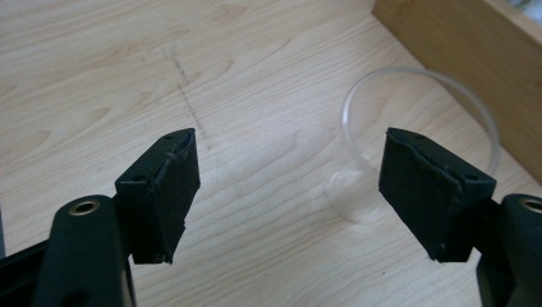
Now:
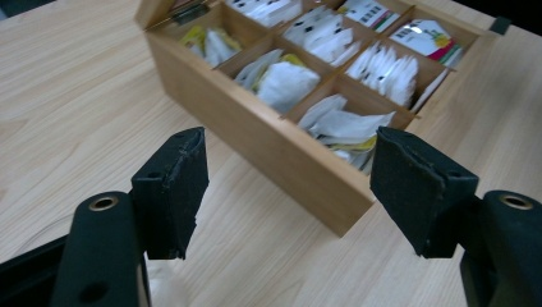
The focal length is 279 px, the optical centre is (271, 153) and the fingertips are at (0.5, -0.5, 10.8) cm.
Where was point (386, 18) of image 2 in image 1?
out of view
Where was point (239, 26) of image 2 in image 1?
out of view
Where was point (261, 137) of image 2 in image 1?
[513, 66]
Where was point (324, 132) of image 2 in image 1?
out of view
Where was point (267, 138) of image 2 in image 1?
[525, 68]
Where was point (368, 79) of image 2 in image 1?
out of view
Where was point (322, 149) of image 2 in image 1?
out of view
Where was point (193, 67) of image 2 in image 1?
out of view
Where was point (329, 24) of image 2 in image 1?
out of view
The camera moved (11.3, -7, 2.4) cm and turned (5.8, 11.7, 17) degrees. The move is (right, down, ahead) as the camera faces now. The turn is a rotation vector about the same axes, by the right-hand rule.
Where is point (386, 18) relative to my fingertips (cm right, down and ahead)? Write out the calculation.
Match in image 1: out of view, so can't triangulate
Depth by eye: about 28.0 cm
Right of the camera: about 11.7 cm
Down from the camera: about -13.7 cm
From the fingertips = (right, down, depth) - fingertips = (11.7, -13.7, 28.0) - (0.5, -0.5, 10.8) = (11.2, -13.2, 17.2) cm
Between the fingers? no
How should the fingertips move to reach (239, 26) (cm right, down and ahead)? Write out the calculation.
Match in image 1: out of view, so can't triangulate
Depth by eye: about 26.8 cm
Right of the camera: about -3.1 cm
Down from the camera: about -12.4 cm
From the fingertips = (right, down, depth) - fingertips = (-3.1, -12.4, 26.8) - (0.5, -0.5, 10.8) = (-3.6, -11.9, 16.0) cm
Between the fingers? no
